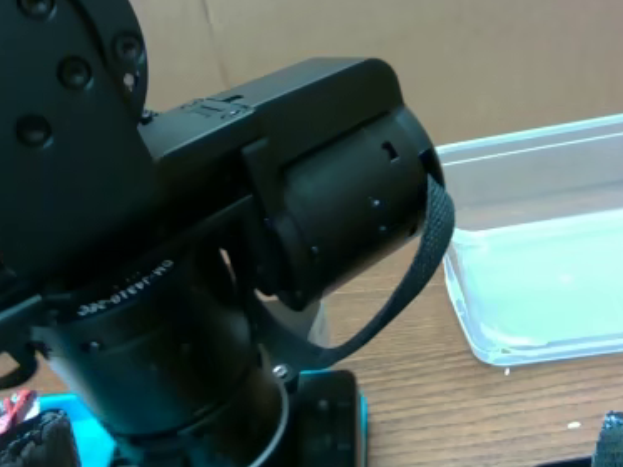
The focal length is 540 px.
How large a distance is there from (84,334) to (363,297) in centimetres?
37.1

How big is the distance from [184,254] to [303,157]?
4.6 cm

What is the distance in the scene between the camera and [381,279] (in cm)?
51.4

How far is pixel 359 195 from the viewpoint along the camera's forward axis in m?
0.162

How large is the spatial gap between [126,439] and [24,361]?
0.128ft

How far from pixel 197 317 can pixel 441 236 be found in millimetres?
82

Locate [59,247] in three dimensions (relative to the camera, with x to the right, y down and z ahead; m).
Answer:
(-0.054, 0.003, 0.117)

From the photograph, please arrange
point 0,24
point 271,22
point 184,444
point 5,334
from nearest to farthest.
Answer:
point 0,24 < point 5,334 < point 184,444 < point 271,22

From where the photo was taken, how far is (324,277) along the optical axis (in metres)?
0.163

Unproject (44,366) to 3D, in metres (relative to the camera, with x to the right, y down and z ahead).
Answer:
(-0.246, 0.123, 0.506)

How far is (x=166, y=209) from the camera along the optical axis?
14.0 centimetres

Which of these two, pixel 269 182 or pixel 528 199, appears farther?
pixel 528 199

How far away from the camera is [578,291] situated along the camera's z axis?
16.37 inches

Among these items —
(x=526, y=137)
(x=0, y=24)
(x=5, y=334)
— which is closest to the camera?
(x=0, y=24)

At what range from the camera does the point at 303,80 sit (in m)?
0.160

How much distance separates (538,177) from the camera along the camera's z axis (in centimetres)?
48.5

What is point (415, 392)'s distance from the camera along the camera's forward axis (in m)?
0.365

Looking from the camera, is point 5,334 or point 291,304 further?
point 291,304

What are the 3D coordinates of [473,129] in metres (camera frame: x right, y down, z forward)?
(0.176, -0.113, 0.580)

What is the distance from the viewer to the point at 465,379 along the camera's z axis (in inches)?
14.40

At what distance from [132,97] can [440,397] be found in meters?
0.301

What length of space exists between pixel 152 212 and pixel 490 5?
49.5 centimetres

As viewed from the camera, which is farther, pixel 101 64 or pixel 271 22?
pixel 271 22
